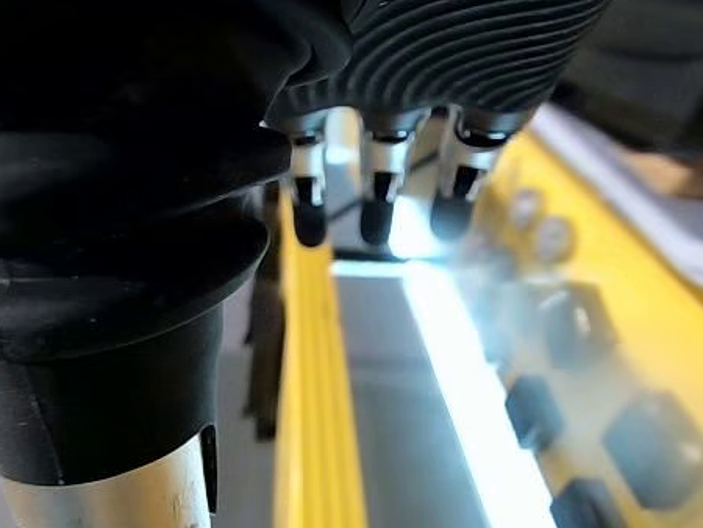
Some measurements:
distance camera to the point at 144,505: 8.2 cm
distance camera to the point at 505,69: 9.8 cm
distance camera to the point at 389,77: 9.5 cm
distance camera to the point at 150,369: 7.1 cm
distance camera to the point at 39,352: 5.6 cm
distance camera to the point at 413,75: 9.6 cm
